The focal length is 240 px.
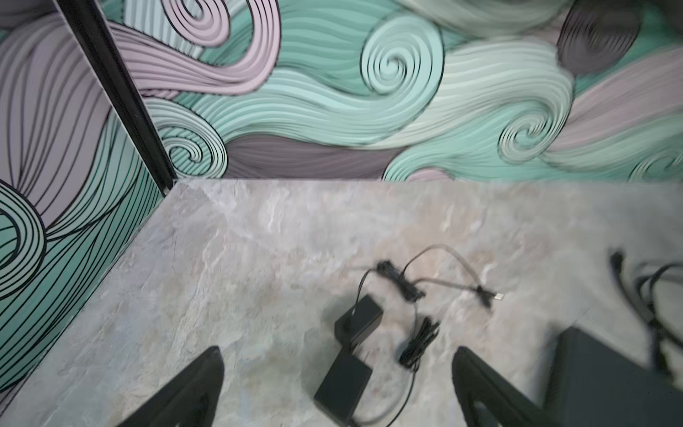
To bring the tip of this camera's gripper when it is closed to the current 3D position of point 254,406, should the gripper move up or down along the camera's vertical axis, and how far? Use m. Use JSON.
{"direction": "down", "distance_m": 0.114}

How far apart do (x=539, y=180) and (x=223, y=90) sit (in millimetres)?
651

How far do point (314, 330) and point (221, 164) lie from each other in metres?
0.38

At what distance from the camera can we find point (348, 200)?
1.454 feet

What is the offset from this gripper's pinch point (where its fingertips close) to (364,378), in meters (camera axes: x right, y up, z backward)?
(0.027, -0.087, -0.129)

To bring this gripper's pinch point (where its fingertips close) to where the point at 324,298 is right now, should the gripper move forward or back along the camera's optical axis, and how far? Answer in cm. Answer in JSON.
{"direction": "forward", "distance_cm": 21.0}

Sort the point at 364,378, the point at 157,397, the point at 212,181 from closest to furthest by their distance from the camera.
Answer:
the point at 157,397 < the point at 364,378 < the point at 212,181

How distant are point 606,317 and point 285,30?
570 millimetres

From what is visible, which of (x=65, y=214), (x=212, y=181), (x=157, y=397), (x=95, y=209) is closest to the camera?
(x=157, y=397)

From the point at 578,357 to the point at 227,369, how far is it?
358 mm

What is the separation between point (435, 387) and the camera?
0.24 m

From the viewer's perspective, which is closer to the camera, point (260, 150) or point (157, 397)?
point (157, 397)

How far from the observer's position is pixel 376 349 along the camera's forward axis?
0.26 meters

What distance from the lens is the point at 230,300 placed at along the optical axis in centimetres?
30.0

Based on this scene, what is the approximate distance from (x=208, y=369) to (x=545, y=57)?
580 mm

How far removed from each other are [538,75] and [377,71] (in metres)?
0.28

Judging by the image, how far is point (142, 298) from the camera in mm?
299

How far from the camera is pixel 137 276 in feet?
1.05

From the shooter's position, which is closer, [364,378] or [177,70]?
[364,378]

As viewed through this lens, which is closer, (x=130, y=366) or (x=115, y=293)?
(x=130, y=366)

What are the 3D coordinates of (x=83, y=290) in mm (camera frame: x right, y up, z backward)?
(-364, -95, -343)

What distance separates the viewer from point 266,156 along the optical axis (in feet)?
1.61

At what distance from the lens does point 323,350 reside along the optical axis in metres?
0.26

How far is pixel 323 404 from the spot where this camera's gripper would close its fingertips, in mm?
153

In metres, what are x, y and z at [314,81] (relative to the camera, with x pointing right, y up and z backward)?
(-0.037, 0.221, -0.409)

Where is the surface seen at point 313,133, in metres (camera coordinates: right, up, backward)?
(-0.044, 0.156, -0.464)

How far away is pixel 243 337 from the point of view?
0.27 meters
